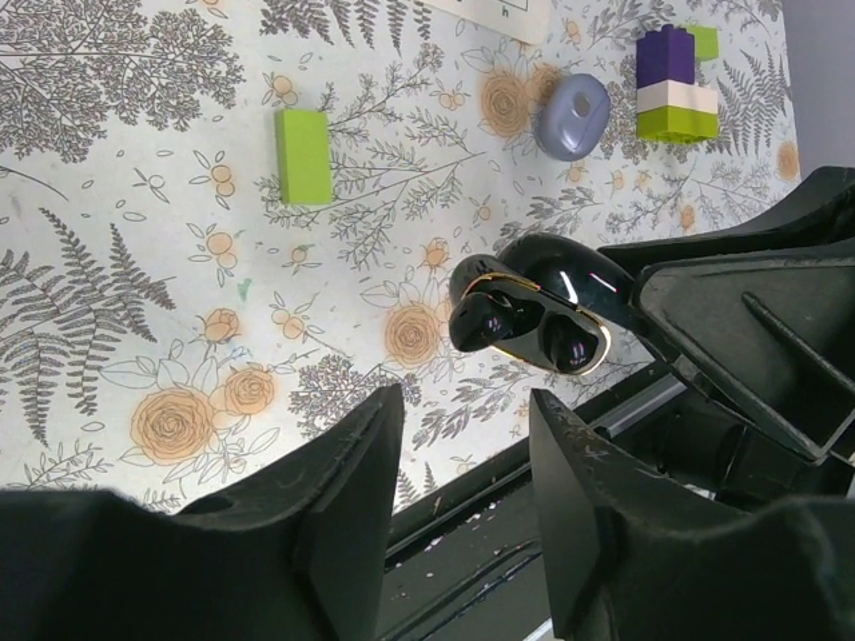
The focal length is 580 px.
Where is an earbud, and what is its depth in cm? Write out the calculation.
Pixel: (569, 341)
Edges: (553, 364), (578, 326)
Size in the image = √((578 − 553)² + (364 − 326)²) = 45 px
Real size ≈ 1.4 cm
Distance = focal length × real size ÷ size in the image = 580 × 1.4 ÷ 45 = 18.0 cm
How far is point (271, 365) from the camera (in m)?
0.33
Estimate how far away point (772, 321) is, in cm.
16.7
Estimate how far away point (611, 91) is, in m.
0.45
